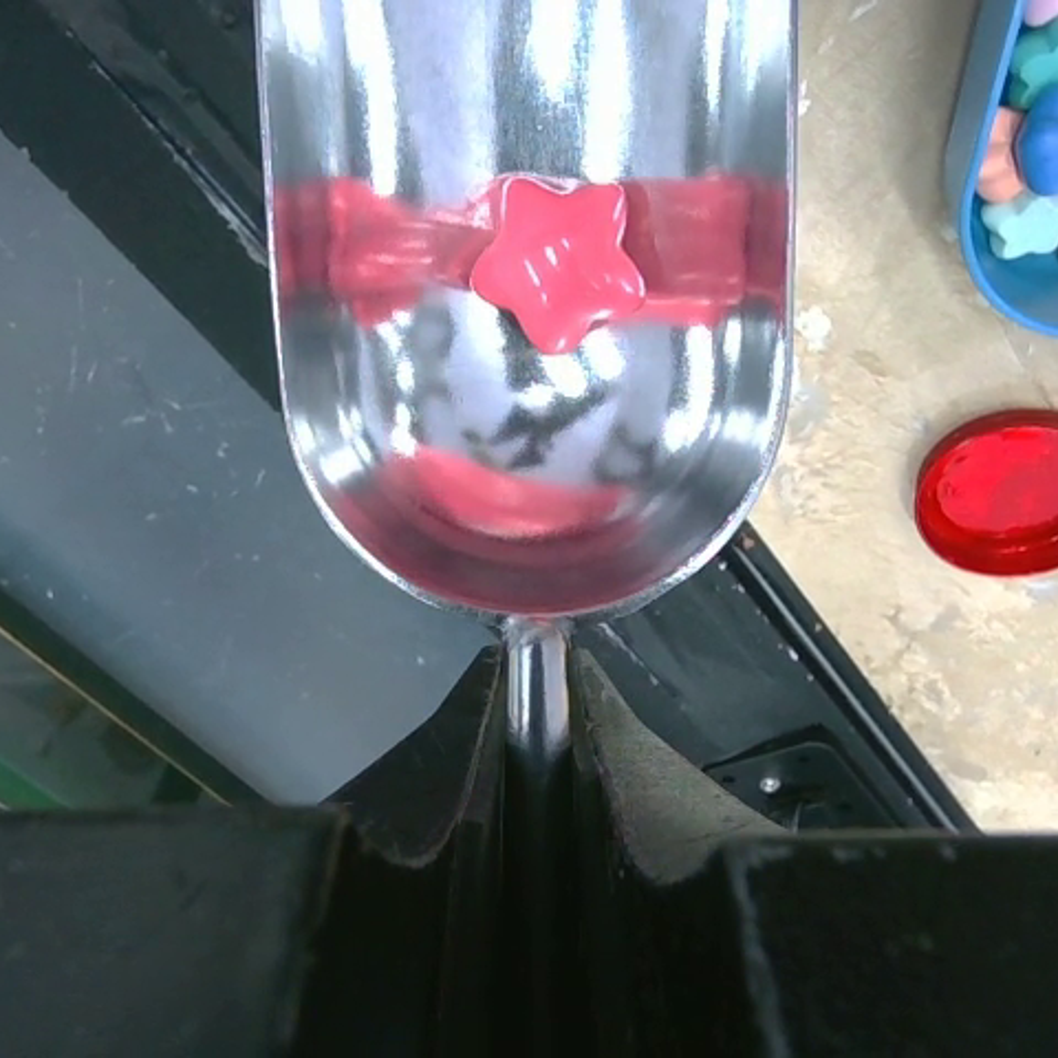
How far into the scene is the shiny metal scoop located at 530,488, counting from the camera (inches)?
About 5 inches.
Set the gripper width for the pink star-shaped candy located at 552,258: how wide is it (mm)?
About 22 millimeters.
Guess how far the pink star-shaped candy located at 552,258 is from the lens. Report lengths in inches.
About 5 inches.
